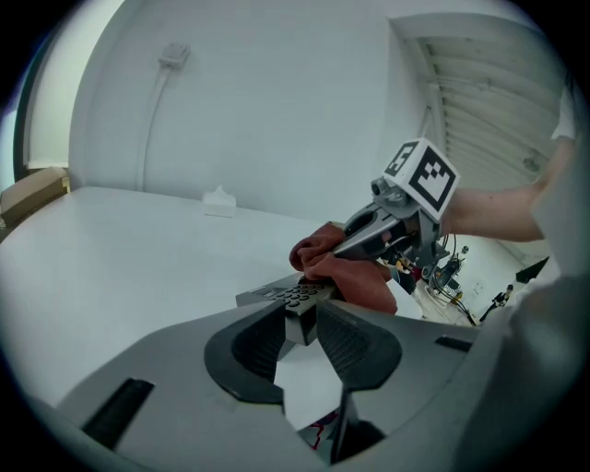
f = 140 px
(1) Find which of pixel (303, 112) and pixel (189, 161) lies farther from the camera.
Solution: pixel (303, 112)
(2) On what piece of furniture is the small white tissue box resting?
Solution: Table
(3) How far away from the viewer does the small white box at pixel (219, 202) sit? I need it in centimeters. No need to be exact. Just the number.
Solution: 38
(4) Find which of pixel (307, 143) and pixel (372, 230) lies farther from the camera.
Solution: pixel (307, 143)
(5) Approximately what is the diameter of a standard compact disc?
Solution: A standard compact disc is about 12 centimetres in diameter.
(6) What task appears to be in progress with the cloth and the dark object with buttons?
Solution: Wiping
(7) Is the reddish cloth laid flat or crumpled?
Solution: Crumpled
(8) From the camera's point of view, how much farther is pixel (313, 212) than pixel (277, 188)? I need it in centimeters. No need to be exact. Just the number.
Solution: 21
